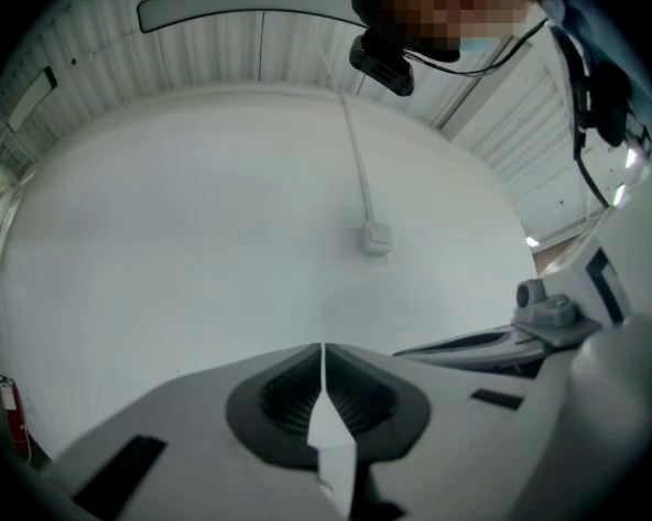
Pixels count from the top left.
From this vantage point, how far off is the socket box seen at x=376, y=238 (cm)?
46 centimeters, roughly.
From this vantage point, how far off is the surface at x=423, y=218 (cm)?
60 centimeters, roughly.
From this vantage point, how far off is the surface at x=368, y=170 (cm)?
61 centimeters, roughly.
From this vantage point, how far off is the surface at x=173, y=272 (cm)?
34 centimeters, roughly.
